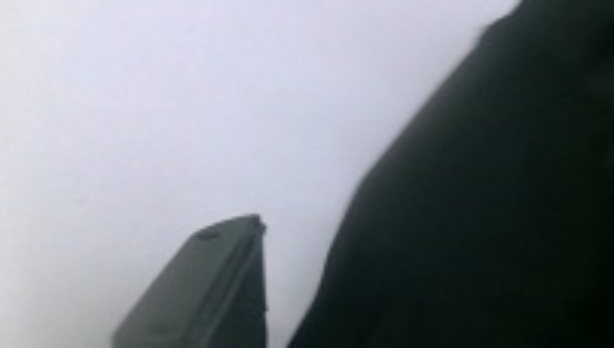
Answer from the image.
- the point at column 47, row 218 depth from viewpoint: 142 mm
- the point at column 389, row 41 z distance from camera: 160 mm
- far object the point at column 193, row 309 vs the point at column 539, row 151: The point at column 539, row 151
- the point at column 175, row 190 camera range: 142 mm
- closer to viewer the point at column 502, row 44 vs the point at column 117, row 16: The point at column 502, row 44
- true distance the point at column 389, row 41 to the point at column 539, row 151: 50 mm
